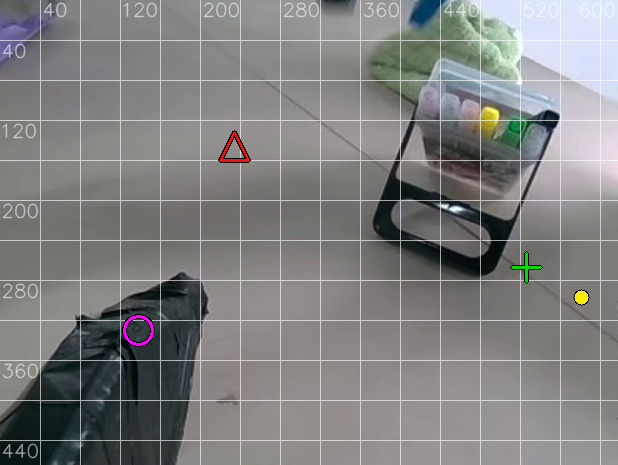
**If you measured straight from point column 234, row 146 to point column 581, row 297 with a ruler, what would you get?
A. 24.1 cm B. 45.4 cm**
A

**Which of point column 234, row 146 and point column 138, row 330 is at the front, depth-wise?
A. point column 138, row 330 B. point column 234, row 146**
A

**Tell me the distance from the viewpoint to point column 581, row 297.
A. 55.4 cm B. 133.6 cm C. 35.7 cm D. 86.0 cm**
C

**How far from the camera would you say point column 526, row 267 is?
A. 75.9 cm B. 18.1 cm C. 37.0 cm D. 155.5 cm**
C

